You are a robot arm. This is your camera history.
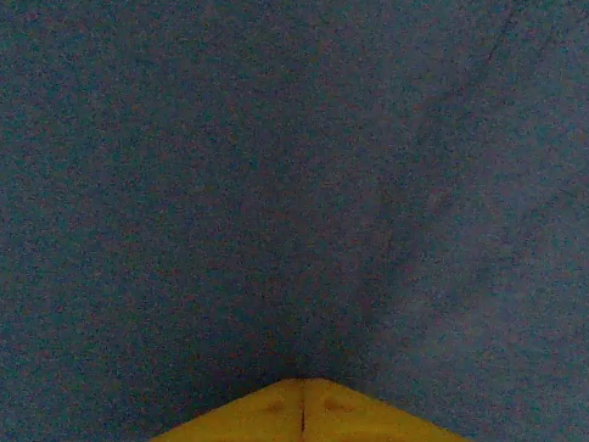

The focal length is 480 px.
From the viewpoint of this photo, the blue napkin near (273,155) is 8.1 centimeters away.
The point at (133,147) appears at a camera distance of 8.0 centimeters.
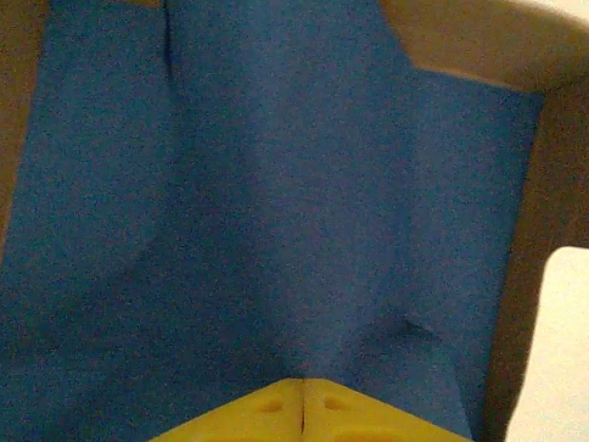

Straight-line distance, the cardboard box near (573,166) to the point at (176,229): 14.8 centimeters.
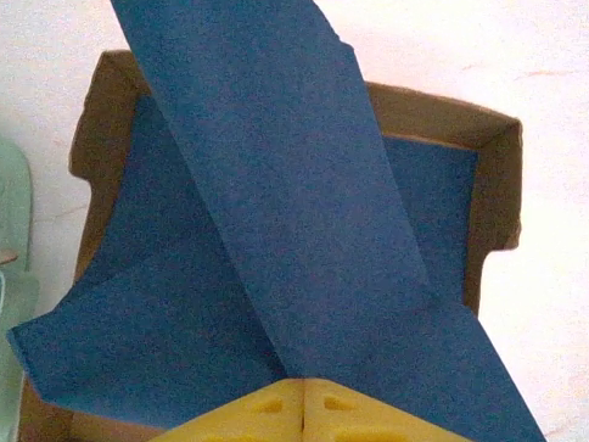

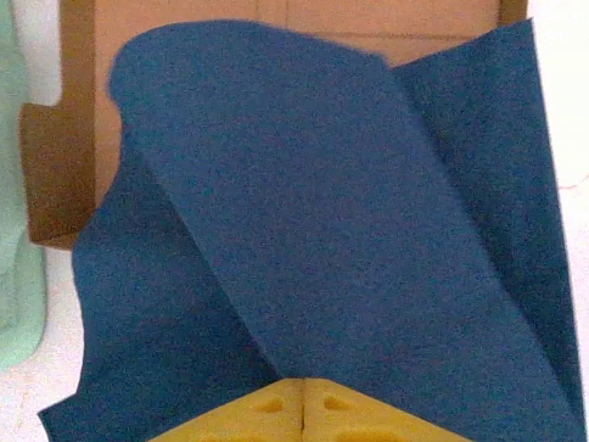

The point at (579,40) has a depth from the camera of 22.3 centimeters.
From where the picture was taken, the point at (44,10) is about 25.4 centimeters away.
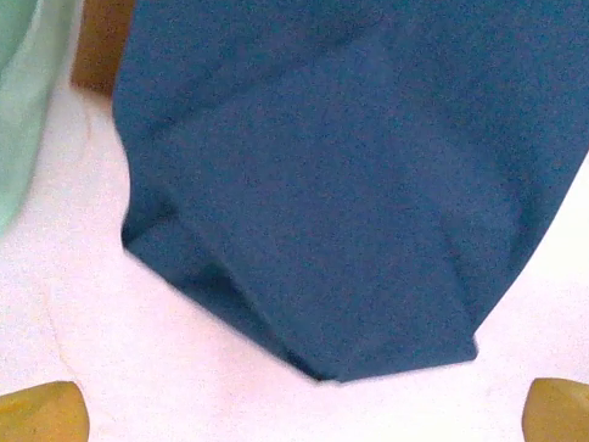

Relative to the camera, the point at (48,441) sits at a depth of 8.1 centimeters.
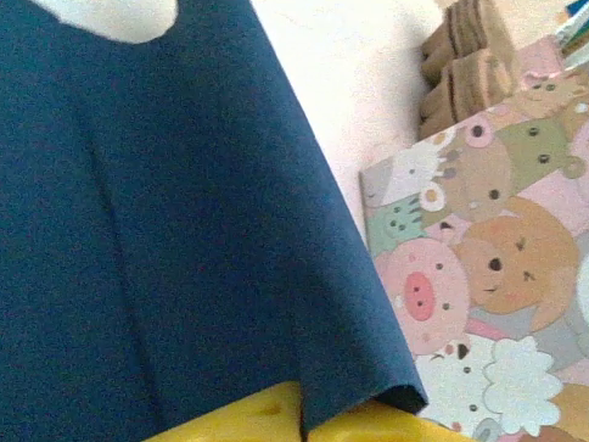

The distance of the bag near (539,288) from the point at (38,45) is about 24.8 centimeters.
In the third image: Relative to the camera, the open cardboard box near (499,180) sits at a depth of 24.6 centimeters.
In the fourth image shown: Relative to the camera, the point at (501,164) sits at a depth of 22.3 centimeters.
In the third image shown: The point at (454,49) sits 28.9 centimeters from the camera.
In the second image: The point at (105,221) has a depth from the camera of 18.8 centimeters.
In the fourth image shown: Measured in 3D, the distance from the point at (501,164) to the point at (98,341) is 19.4 centimeters.
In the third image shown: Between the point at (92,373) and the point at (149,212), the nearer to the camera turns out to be the point at (92,373).
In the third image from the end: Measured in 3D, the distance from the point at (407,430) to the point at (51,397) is 27.8 centimeters.
